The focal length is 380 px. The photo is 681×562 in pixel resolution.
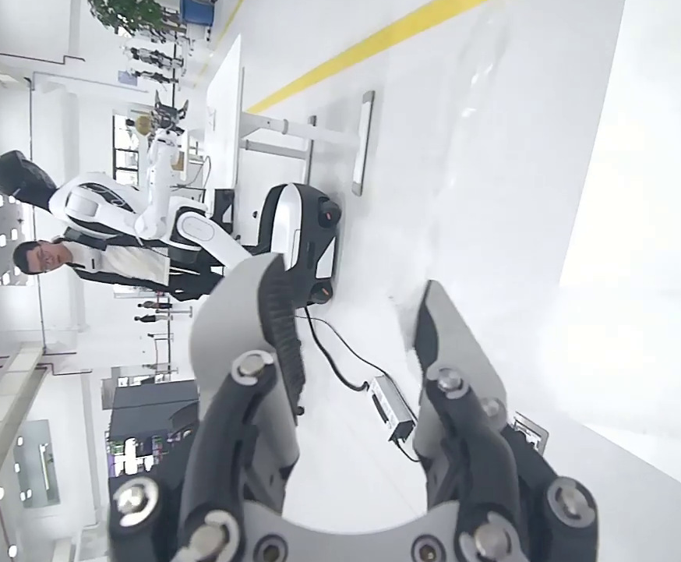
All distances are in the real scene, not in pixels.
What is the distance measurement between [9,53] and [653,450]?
825.2cm

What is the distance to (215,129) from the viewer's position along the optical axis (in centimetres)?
184.0

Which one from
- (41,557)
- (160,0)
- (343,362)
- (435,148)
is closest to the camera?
(435,148)

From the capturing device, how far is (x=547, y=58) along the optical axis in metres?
0.979

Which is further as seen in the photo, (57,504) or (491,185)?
(57,504)

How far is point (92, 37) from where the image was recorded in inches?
223.60

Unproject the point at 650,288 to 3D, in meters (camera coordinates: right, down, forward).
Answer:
(0.235, 0.005, 0.267)

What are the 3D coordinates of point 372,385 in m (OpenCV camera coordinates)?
(0.136, 0.449, 1.594)

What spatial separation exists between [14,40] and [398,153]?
712.4 cm

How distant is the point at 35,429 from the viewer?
6533mm

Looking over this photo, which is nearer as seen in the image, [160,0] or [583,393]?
[583,393]

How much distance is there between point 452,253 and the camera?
51.07 inches

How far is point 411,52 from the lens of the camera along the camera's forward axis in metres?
1.509

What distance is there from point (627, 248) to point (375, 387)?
4.513 feet

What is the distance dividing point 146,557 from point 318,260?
195.0 cm

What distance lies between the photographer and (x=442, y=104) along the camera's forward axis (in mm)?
1343

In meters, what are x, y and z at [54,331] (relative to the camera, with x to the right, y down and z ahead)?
(-5.364, 0.945, 6.962)

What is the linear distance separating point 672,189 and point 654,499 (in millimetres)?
822

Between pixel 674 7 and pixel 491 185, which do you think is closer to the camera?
pixel 674 7

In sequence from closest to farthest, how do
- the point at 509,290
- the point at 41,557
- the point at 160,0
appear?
the point at 509,290 < the point at 160,0 < the point at 41,557

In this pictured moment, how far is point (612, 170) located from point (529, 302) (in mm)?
808

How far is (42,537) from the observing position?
6.466 meters

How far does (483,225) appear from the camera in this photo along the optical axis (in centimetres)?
117.4
